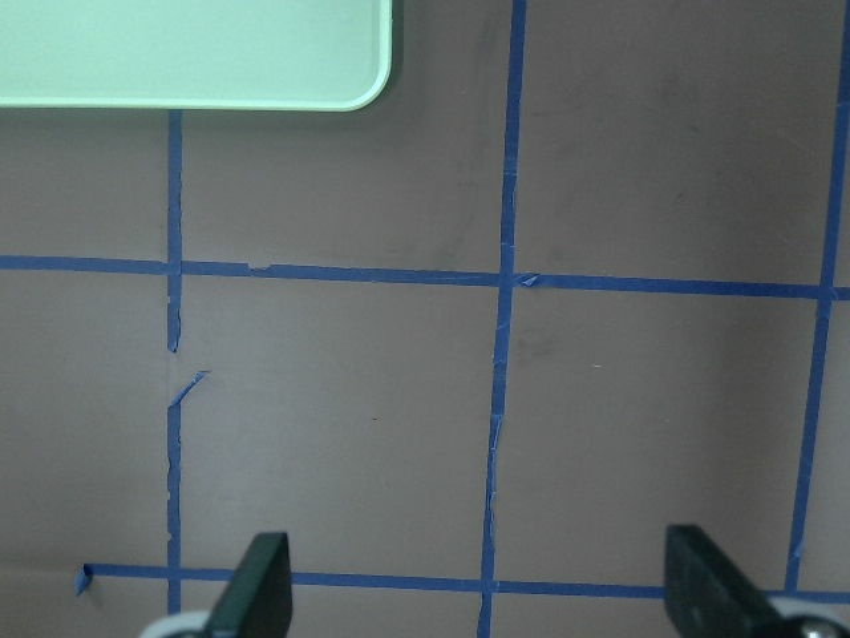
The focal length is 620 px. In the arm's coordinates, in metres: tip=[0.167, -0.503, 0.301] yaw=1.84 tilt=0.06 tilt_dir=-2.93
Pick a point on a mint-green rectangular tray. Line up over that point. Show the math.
Mint-green rectangular tray: pixel (157, 53)
Going straight down, the gripper lands at: (446, 381)
Gap right in the image ≈ -0.198 m
Gap up in the image ≈ 0.239 m
Image right, in the arm's axes = (cos(yaw), sin(yaw)) = (cos(1.84), sin(1.84)) = (-0.266, 0.964)
Image up, in the arm's axes = (-sin(yaw), cos(yaw)) = (-0.964, -0.266)
Move = gap right * image right + gap up * image up = -0.198 * (-0.266, 0.964) + 0.239 * (-0.964, -0.266) = (-0.178, -0.254) m
New position = tip + move = (0.167, -0.503) + (-0.178, -0.254) = (-0.011, -0.757) m
Distance to move = sqrt((-0.178)^2 + (-0.254)^2) = 0.310 m
Already lined up (within 0.02 m)? 0.310 >= 0.02, so no
